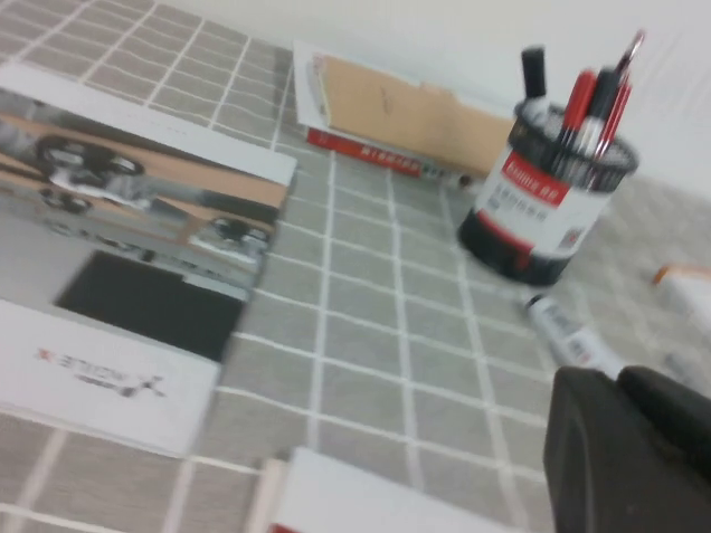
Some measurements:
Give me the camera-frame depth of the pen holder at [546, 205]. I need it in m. 0.449 m.
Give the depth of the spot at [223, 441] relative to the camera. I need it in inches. 10.8 in.
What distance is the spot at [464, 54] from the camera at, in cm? 74.2 cm.
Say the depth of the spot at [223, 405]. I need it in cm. 29.0 cm.
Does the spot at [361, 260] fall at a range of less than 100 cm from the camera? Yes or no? Yes.
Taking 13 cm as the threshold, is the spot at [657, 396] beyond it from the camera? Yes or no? No.
